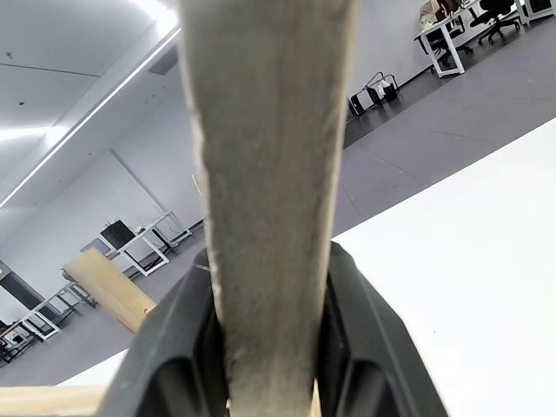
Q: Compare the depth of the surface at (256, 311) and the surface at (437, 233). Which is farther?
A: Given the surface at (256, 311) and the surface at (437, 233), the farther one from the lens is the surface at (437, 233).
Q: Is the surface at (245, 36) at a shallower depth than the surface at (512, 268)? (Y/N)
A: Y
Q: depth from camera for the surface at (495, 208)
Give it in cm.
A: In this image, the depth of the surface at (495, 208) is roughly 30.4 centimeters.
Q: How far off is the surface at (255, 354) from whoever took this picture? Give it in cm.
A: Measured from the camera, the surface at (255, 354) is 6.4 centimeters away.
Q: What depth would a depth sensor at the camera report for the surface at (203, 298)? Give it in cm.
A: The surface at (203, 298) lies at roughly 6.1 centimeters from the camera.
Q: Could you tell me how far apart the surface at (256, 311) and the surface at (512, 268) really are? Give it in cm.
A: Between the surface at (256, 311) and the surface at (512, 268), the distance is 28.0 centimeters.
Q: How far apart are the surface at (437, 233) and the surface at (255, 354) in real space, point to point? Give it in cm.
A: A string stretched from the surface at (437, 233) to the surface at (255, 354) would measure 33.3 centimeters.
